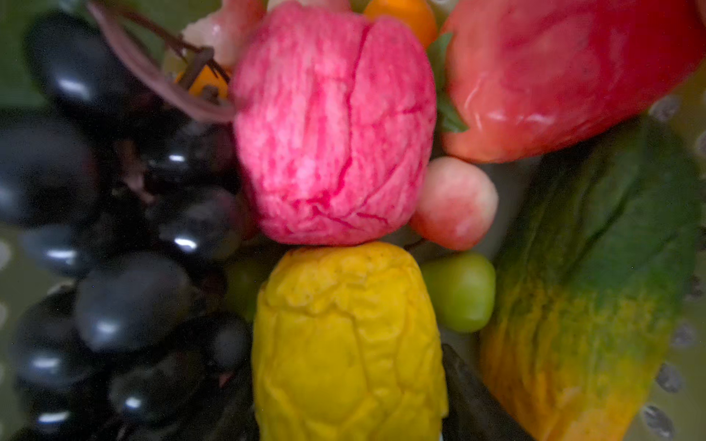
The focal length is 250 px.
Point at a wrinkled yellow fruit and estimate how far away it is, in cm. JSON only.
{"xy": [349, 379], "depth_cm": 6.2}
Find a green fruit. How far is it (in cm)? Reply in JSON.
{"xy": [459, 276], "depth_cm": 9.7}
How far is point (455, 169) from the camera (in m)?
0.086
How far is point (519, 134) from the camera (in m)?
0.078
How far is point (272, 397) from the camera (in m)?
0.063
